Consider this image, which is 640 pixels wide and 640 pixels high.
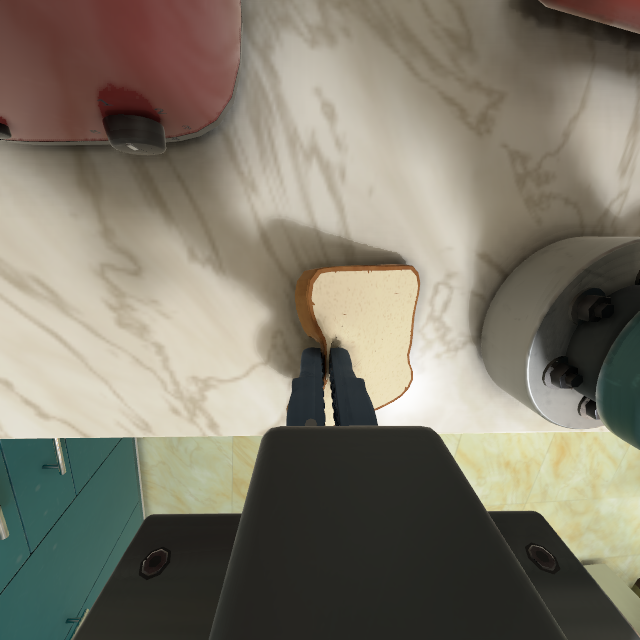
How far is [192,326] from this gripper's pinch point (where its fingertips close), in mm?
101

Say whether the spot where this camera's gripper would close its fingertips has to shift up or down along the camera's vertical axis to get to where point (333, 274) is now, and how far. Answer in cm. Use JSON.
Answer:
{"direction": "up", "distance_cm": 5.1}

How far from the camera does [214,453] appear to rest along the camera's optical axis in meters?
1.295

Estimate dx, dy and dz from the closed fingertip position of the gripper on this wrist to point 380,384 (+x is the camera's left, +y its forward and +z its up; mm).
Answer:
(-43, 39, -24)

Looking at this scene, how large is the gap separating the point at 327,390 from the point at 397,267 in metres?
0.094

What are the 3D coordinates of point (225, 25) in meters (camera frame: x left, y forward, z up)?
(0.039, 0.112, 0.122)

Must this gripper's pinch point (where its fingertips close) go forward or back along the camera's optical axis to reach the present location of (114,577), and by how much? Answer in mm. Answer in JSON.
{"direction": "back", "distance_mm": 123}

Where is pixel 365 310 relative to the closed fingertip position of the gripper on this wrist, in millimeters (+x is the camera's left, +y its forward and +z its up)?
(-26, 7, 31)

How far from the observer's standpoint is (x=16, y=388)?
0.190 metres

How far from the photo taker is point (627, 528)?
1970mm

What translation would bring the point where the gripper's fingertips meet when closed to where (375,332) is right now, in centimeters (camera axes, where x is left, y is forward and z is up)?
(-3.4, 1.7, 1.6)

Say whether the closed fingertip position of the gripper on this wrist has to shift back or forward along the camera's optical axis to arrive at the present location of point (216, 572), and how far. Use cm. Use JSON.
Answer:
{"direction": "back", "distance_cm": 12.2}

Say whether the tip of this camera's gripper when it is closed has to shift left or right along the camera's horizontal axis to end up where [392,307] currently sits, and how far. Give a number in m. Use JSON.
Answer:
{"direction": "right", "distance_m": 0.047}

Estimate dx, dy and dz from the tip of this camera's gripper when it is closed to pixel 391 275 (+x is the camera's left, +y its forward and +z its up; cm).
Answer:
(-4.5, 1.5, 5.5)

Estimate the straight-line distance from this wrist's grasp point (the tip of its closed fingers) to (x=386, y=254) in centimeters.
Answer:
9.1

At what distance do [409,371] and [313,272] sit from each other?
122mm

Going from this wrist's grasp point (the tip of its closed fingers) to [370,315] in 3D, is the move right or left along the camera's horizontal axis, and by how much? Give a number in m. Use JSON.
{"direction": "right", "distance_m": 0.030}

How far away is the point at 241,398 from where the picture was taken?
0.711 ft

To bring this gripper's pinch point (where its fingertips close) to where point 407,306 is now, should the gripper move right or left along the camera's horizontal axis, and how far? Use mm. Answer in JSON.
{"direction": "right", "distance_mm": 61}

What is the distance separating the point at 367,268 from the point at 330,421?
10.7cm
